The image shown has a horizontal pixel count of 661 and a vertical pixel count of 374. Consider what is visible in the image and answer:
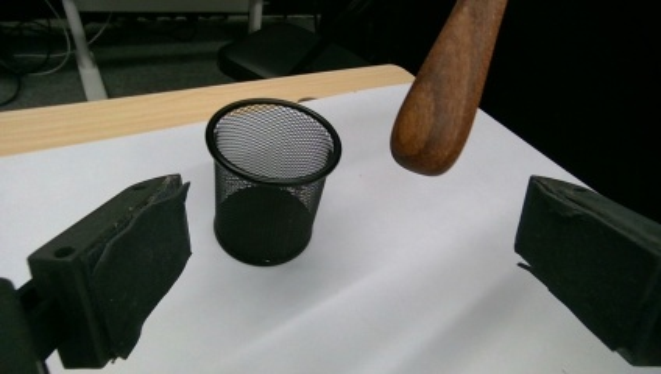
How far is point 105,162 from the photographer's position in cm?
30.5

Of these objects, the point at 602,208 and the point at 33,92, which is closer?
the point at 602,208

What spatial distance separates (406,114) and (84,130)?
0.362 meters

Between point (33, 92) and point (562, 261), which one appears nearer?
point (562, 261)

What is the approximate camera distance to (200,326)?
226 mm

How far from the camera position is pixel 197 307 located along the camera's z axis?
0.234 meters

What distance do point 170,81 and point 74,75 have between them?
1.215ft

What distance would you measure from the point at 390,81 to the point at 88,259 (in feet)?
1.921

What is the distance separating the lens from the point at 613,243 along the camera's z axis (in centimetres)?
6.6

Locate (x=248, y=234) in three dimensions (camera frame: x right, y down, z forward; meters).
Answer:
(-0.058, 0.034, 0.242)

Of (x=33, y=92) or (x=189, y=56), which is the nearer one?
(x=33, y=92)

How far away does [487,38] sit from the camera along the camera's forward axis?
0.136 m

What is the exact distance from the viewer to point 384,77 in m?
0.595

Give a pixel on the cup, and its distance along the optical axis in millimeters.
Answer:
(273, 187), 202 millimeters

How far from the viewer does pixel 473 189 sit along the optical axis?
39.6cm

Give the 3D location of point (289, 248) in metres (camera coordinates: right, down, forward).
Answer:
(-0.032, 0.048, 0.263)

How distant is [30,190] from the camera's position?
0.268 metres

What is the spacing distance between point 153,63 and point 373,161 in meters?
1.610
